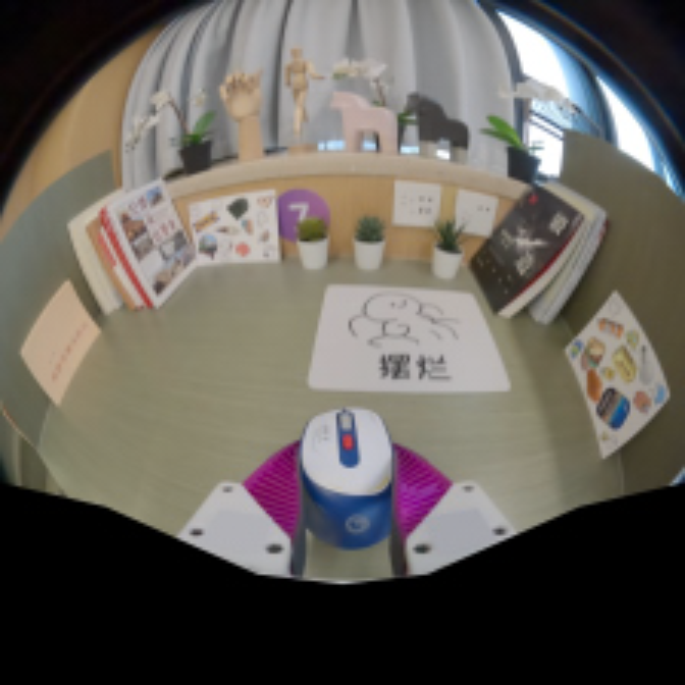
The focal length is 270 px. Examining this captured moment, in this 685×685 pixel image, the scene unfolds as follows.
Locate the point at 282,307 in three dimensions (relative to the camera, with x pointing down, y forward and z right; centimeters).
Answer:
(-5.4, 41.2, -9.5)

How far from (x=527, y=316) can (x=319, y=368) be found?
0.37 metres

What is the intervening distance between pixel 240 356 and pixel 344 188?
13.40 inches

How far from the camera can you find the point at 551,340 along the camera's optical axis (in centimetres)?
34.9

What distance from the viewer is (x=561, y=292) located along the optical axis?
1.081 ft

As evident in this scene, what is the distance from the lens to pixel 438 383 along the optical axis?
30.3 cm

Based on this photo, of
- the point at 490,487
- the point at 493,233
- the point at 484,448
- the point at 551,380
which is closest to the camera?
the point at 490,487

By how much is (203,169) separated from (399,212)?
1.485ft

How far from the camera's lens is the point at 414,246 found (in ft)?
1.63

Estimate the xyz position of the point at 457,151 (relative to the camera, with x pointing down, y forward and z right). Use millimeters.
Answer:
(-404, 419, 243)

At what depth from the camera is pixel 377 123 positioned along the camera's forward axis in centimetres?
38.1

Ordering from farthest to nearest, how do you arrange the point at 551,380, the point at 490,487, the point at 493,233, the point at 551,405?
the point at 493,233 → the point at 551,380 → the point at 551,405 → the point at 490,487

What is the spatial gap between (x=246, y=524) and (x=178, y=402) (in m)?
0.28

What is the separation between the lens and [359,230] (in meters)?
0.45

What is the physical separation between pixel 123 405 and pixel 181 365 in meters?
0.12

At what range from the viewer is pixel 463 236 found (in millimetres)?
469

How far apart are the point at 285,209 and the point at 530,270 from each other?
450mm

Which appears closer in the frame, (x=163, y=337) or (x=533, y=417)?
(x=533, y=417)

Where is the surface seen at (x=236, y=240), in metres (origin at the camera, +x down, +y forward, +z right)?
(-0.212, 0.500, -0.221)

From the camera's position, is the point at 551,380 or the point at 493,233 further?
the point at 493,233

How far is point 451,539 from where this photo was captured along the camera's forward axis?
6.2 centimetres

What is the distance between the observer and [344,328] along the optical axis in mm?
372

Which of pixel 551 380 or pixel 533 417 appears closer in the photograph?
pixel 533 417
